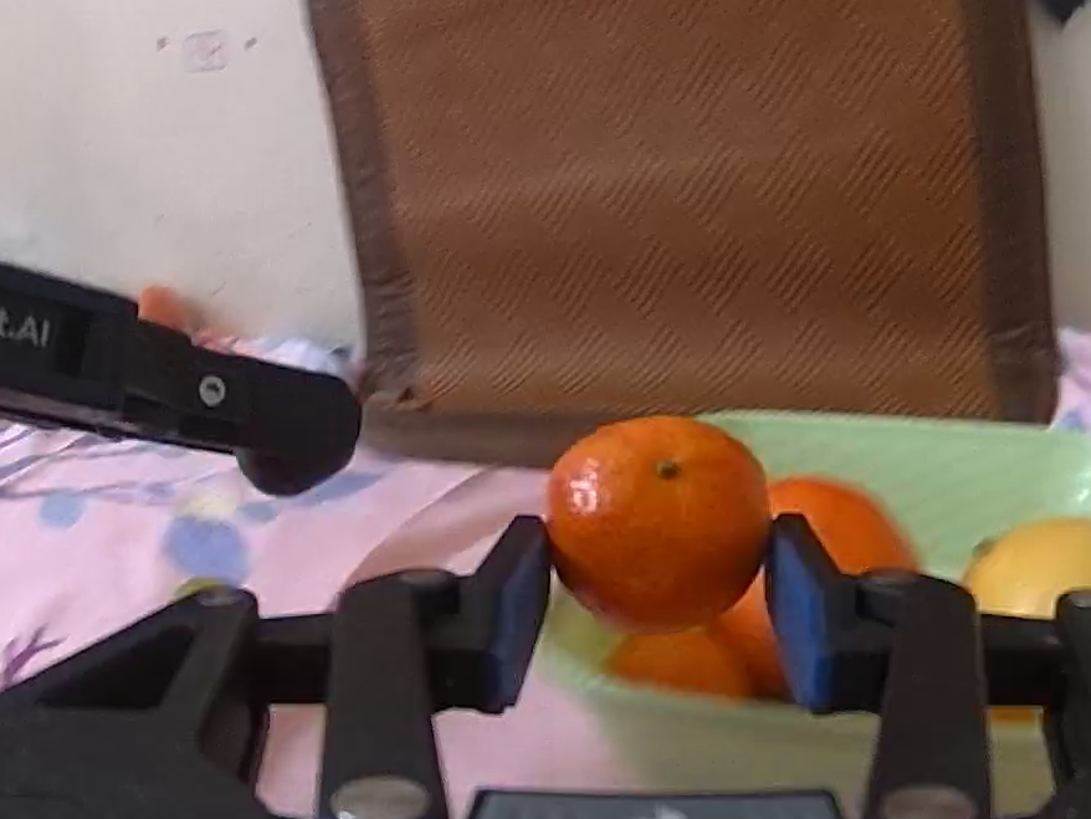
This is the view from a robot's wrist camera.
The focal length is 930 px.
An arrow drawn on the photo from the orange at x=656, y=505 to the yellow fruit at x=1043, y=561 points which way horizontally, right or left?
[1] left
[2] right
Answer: 2
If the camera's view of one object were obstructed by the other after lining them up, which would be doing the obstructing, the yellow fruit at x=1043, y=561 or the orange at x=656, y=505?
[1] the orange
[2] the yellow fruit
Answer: 1
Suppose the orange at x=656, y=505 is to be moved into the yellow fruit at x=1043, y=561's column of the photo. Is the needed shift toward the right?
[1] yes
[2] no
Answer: 1
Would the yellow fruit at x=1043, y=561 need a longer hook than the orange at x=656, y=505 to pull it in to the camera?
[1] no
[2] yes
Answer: 2
